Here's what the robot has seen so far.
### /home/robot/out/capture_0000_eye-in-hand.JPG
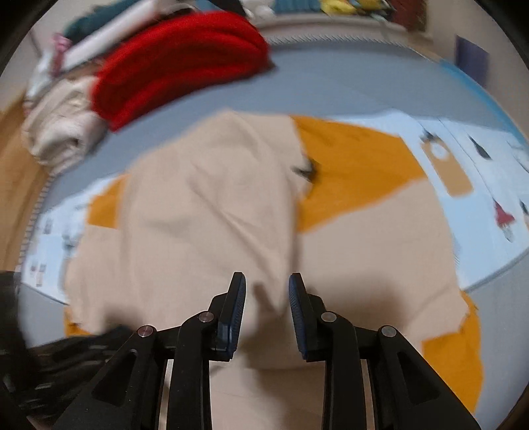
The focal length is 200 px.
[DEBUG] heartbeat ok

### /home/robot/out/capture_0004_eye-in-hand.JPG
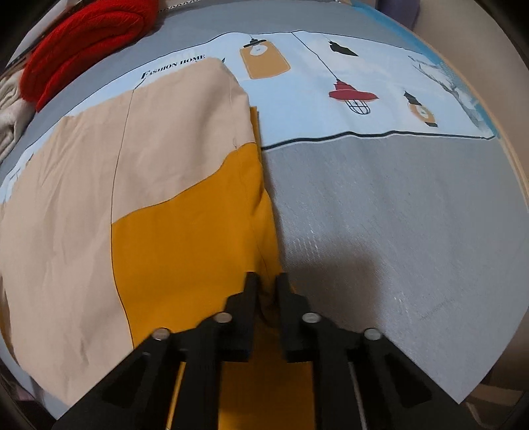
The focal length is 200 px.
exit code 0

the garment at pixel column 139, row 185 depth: 156 millimetres.
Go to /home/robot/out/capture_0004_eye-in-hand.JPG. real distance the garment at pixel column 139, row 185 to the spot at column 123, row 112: 129 millimetres.
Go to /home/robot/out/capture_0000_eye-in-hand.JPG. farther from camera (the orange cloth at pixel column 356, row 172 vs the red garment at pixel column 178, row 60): The red garment.
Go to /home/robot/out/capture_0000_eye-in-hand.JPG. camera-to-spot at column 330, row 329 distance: 72 millimetres.
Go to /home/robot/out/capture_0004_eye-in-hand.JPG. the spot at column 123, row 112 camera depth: 183 millimetres.
